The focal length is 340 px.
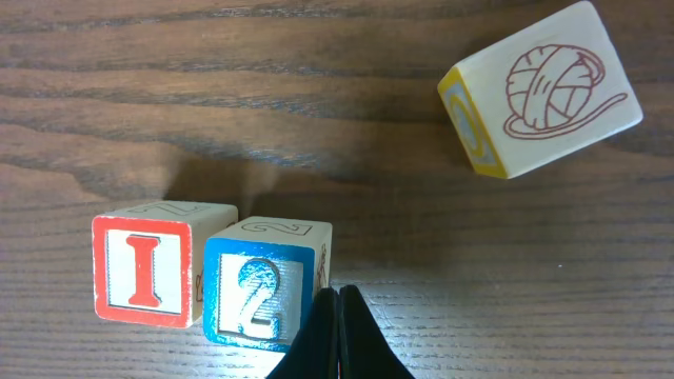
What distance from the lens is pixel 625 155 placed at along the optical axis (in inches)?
3.93

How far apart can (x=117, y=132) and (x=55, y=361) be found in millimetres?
97

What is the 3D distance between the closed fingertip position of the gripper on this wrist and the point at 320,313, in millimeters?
18

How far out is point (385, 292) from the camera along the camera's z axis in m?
0.11

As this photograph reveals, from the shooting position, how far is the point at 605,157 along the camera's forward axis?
10.1cm

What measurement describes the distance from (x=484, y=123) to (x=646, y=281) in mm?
78

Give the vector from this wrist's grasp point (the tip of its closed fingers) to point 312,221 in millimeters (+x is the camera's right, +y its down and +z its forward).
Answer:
(-7, -24, 19)

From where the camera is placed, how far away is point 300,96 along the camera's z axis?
0.11m

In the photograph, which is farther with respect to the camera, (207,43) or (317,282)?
(207,43)

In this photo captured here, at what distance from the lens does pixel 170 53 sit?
0.382 feet

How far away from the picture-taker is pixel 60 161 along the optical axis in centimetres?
12.7

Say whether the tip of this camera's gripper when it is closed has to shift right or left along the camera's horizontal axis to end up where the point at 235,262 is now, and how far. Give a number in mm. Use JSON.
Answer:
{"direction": "left", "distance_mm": 25}

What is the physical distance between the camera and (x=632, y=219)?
101 millimetres

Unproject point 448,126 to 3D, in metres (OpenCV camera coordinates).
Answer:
(0.036, -0.019, 0.106)

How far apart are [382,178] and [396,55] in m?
0.04

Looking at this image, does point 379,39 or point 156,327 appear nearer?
point 379,39

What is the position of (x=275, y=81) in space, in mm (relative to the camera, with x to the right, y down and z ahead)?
(-19, -35, 112)

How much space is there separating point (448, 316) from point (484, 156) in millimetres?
56

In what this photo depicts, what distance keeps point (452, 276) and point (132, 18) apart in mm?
139

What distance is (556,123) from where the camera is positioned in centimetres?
7.4

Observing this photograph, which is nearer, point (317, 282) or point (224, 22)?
point (317, 282)

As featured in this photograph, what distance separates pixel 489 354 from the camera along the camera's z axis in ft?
0.36

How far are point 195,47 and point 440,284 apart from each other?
0.11 metres

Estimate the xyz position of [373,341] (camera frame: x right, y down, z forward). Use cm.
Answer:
(0.8, 3.0, 6.7)

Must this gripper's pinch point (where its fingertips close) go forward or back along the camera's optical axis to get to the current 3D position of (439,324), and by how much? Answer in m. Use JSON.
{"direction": "forward", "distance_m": 0.018}
